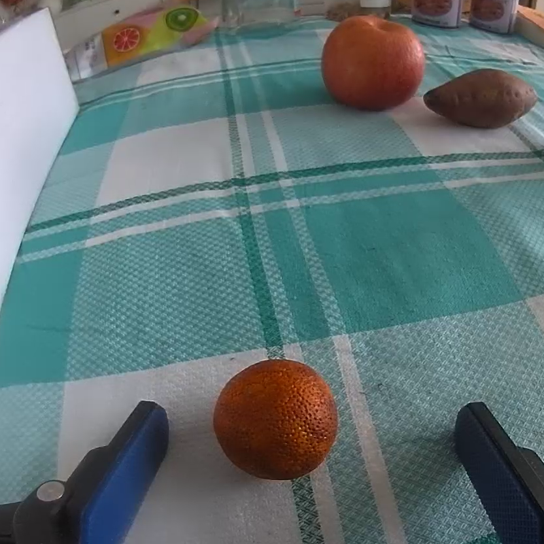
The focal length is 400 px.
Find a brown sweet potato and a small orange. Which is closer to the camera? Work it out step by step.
Brown sweet potato: pixel (482, 97), depth ≈ 20.4 cm
Small orange: pixel (274, 419), depth ≈ 9.1 cm
Comparison: 9.1 < 20.4
Closer: small orange
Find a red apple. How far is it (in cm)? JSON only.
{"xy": [373, 59], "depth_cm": 20.7}
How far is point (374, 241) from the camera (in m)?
0.163
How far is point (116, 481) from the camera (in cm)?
7.8
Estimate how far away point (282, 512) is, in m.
0.101
